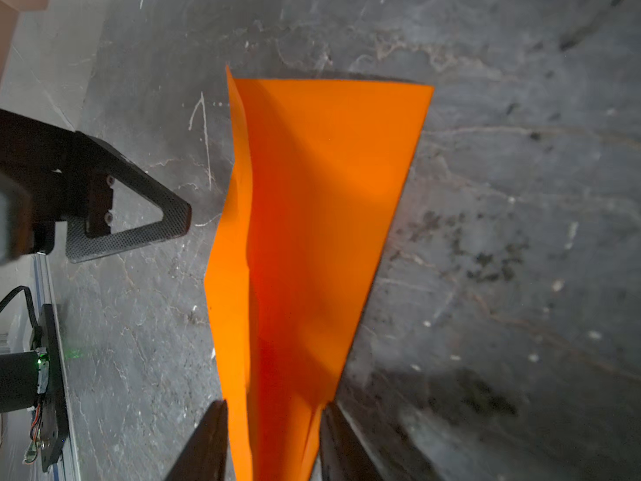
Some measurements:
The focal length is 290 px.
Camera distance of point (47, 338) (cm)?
33.0 centimetres
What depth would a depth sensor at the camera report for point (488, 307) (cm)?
8.9 centimetres
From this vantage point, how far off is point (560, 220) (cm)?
8.3 centimetres
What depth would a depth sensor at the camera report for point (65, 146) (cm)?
13.8 centimetres
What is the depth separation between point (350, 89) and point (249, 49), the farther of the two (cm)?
5.1 centimetres
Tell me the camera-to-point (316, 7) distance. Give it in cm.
14.0 centimetres
